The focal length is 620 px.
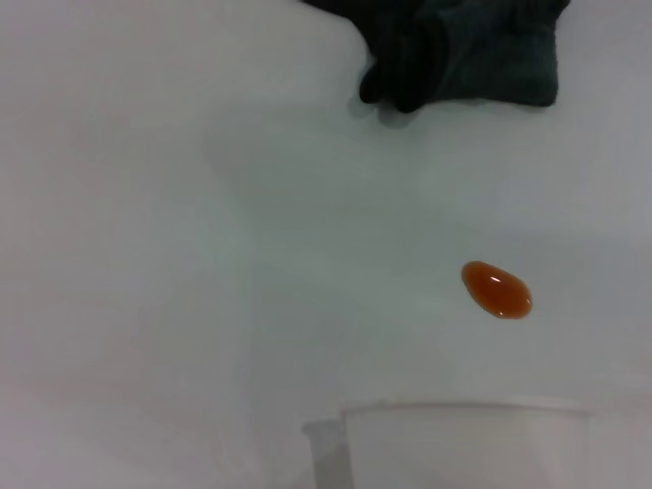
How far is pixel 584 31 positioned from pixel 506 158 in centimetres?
10.4

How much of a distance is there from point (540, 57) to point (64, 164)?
22.9 cm

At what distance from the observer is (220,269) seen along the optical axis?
0.257 m

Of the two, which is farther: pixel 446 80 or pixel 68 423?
pixel 446 80

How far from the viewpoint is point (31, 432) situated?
22.2 centimetres

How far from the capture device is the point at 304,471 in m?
0.220

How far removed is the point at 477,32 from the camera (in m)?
0.292

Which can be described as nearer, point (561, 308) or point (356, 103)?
point (561, 308)

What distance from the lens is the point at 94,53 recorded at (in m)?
0.314

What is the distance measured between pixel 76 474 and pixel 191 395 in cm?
4.5

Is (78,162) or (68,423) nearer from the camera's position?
(68,423)

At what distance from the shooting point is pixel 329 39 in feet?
1.071

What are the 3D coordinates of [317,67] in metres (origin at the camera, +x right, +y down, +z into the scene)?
(-0.001, -0.091, 0.316)

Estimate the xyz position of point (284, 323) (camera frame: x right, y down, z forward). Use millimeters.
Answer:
(-14, 30, 247)

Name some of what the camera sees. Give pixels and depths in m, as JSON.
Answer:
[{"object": "rag", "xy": [464, 46], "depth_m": 0.287}]

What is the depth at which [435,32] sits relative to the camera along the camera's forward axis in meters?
0.279

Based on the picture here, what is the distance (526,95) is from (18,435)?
0.261 m

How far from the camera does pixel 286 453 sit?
223mm
